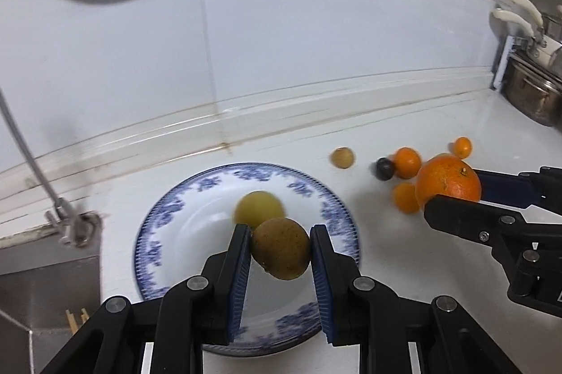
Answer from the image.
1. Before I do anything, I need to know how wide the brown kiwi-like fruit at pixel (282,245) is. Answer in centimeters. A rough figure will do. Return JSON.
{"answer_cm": 3}
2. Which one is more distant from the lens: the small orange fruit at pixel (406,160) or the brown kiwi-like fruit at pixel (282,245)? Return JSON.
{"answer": "small orange fruit"}
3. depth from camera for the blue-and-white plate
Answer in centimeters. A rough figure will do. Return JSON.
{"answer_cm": 27}
